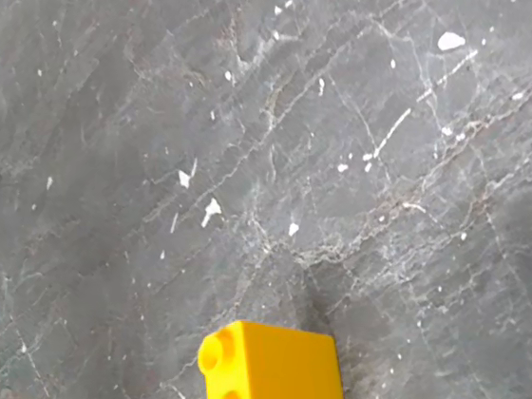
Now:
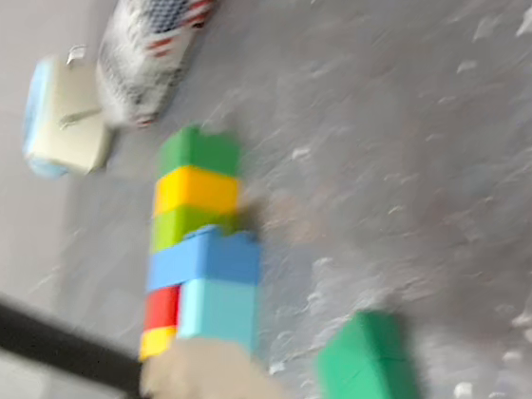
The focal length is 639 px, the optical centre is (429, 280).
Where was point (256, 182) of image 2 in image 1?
out of view
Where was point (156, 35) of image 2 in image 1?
out of view
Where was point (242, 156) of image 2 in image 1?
out of view
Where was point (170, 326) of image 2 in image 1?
out of view
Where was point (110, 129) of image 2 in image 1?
out of view
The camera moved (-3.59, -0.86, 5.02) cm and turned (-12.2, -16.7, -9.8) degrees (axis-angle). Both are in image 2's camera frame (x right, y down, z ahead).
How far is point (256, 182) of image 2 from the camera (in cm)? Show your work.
Match in image 1: out of view, so can't triangulate
Depth by eye ≈ 33.6 cm
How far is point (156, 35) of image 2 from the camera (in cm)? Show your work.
Match in image 1: out of view, so can't triangulate
Depth by eye ≈ 39.8 cm
